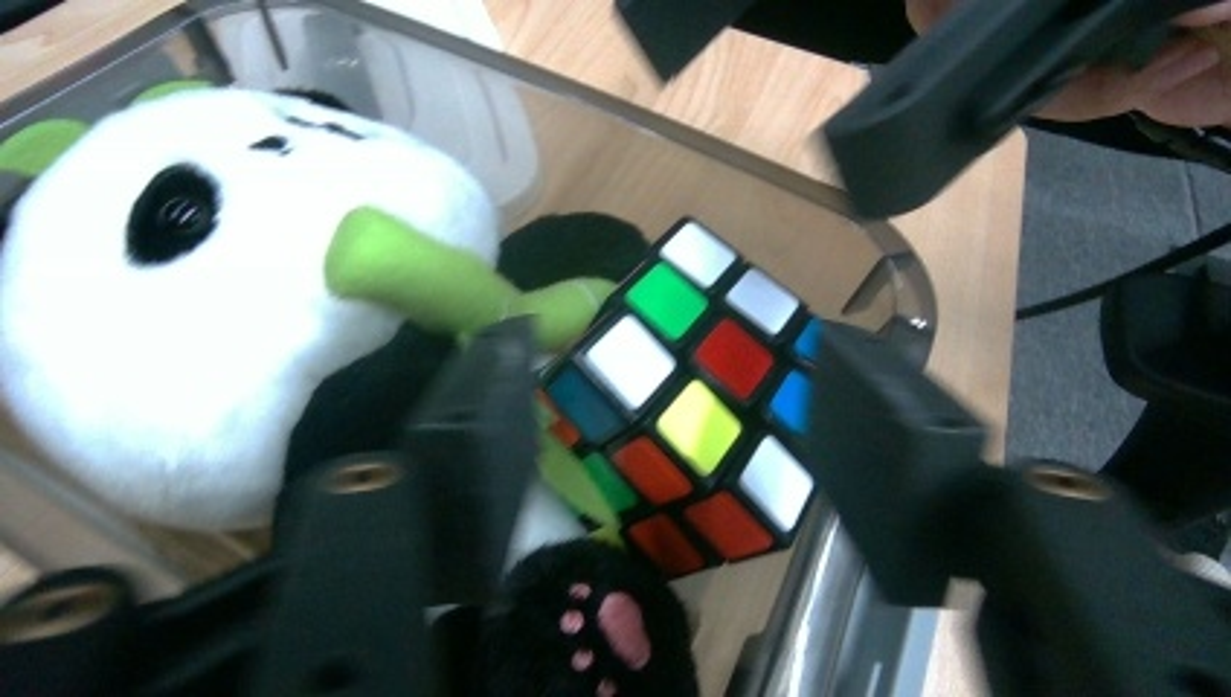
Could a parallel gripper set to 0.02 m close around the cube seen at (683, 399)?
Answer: No
